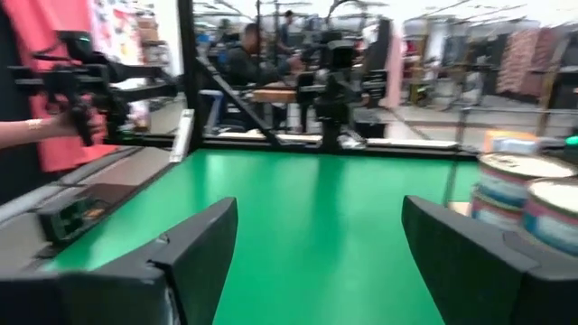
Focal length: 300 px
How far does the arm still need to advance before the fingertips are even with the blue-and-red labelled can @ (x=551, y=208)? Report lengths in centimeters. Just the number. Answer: 12.7
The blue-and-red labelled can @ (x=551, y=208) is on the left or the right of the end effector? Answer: right
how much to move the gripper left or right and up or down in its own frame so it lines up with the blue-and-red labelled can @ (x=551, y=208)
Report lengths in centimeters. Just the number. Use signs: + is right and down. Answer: (21.6, 7.2)
